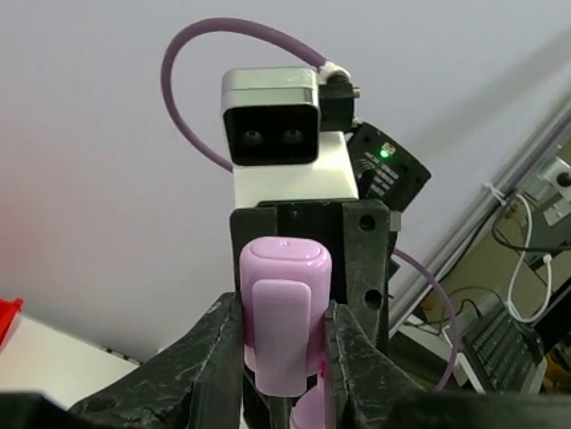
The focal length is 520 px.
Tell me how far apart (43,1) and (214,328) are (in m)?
0.691

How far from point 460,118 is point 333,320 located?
2.225 feet

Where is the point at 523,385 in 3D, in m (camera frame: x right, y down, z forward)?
(0.396, 0.284, 0.829)

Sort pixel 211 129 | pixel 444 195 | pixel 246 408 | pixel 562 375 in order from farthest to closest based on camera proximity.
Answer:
pixel 562 375 → pixel 444 195 → pixel 211 129 → pixel 246 408

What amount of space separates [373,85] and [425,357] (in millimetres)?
561

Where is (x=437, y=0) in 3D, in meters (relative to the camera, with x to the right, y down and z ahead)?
(0.194, -0.271, 0.672)

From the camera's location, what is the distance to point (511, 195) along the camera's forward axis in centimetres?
75.9

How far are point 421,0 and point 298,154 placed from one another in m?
0.515

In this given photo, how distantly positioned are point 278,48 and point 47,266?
485mm

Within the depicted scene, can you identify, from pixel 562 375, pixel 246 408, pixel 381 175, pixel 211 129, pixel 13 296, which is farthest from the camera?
pixel 562 375

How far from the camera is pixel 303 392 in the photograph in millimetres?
141

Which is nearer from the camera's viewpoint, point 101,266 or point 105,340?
point 101,266

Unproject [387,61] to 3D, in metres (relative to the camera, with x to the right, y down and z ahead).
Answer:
(0.135, -0.202, 0.701)

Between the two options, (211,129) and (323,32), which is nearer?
(323,32)

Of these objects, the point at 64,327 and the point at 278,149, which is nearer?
the point at 278,149

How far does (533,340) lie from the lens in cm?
97.5

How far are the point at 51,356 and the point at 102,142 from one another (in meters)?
0.327

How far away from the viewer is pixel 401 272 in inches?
32.95

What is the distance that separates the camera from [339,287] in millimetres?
235

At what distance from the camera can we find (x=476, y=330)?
2.572 feet

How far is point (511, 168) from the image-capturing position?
2.498 ft

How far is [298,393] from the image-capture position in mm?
140

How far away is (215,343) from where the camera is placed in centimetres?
10.4
